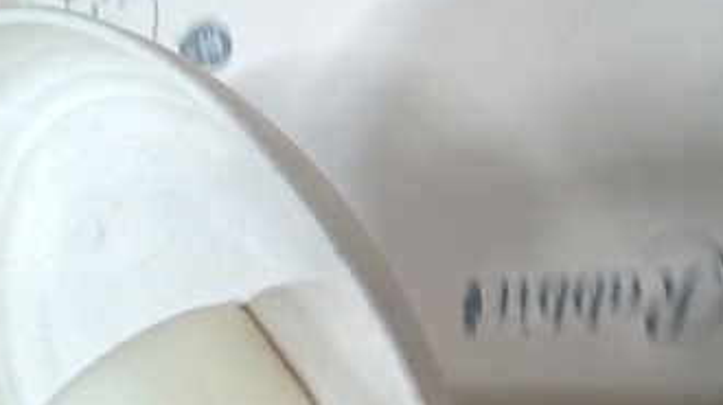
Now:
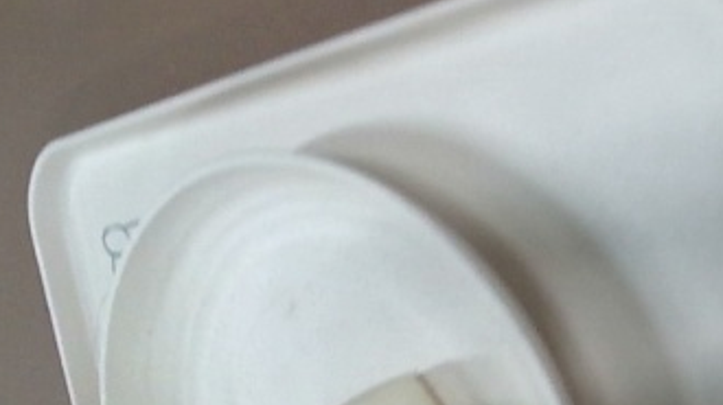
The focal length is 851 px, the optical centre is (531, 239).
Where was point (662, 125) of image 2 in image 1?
out of view
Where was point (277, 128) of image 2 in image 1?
out of view
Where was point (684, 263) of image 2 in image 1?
out of view
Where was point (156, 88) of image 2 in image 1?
out of view
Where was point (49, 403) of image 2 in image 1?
hidden
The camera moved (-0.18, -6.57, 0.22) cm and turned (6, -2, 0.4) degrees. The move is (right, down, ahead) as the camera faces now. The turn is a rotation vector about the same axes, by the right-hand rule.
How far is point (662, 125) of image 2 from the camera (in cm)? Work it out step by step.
In image 1: out of view, so can't triangulate
Depth ≈ 20.3 cm
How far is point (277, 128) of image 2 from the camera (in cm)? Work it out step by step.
In image 1: out of view, so can't triangulate
Depth ≈ 27.3 cm
